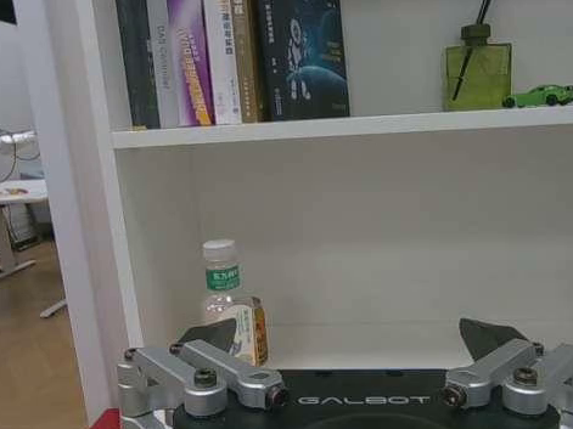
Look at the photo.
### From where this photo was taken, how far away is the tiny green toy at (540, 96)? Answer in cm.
The depth is 46.9cm.

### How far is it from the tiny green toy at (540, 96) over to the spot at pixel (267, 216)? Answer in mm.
Roughly 420mm in a straight line.

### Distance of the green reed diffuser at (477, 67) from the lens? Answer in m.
The camera is 0.623m from the green reed diffuser at (477, 67).

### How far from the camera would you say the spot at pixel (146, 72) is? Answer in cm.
I'd say 56.8cm.

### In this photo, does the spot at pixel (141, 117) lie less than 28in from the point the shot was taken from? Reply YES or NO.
YES

